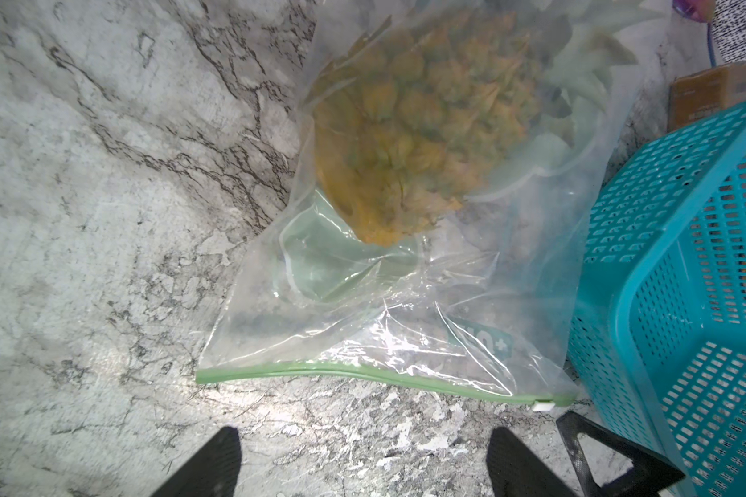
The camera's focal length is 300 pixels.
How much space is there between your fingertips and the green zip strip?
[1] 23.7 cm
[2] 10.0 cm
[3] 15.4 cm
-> [3] 15.4 cm
